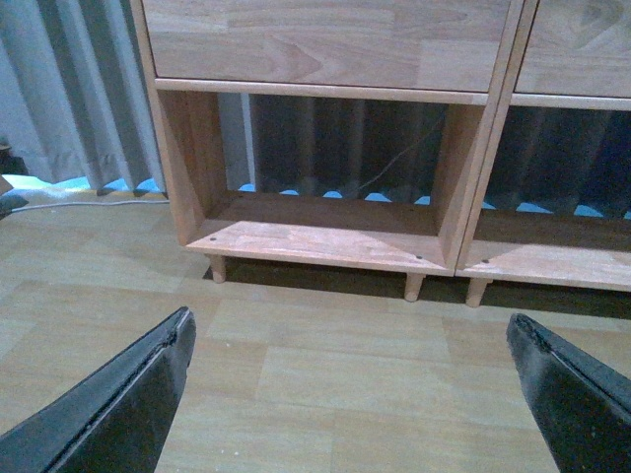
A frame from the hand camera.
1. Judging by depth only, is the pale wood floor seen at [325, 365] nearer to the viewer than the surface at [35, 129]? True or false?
True
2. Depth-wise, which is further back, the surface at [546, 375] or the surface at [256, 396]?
The surface at [256, 396]
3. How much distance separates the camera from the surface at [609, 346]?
81.7 cm
